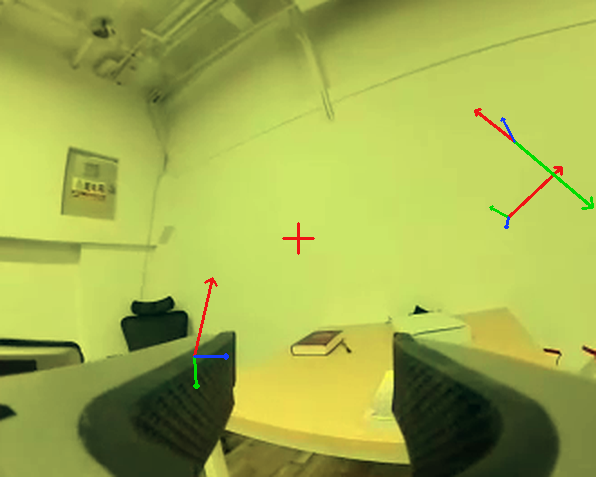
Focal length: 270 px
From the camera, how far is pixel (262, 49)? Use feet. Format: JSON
{"estimate_ft": 6.3}
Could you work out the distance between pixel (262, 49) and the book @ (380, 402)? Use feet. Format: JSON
{"estimate_ft": 7.9}
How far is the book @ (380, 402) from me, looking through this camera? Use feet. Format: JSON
{"estimate_ft": 1.9}
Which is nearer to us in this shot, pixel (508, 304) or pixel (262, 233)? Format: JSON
{"estimate": "pixel (508, 304)"}
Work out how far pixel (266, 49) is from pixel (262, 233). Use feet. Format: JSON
{"estimate_ft": 5.0}
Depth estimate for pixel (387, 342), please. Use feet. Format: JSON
{"estimate_ft": 3.5}
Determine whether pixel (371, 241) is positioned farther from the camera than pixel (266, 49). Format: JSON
{"estimate": false}
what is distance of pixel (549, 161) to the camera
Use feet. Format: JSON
{"estimate_ft": 3.3}
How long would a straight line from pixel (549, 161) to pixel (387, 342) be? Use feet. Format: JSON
{"estimate_ft": 3.8}
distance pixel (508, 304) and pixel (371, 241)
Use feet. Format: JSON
{"estimate_ft": 2.5}
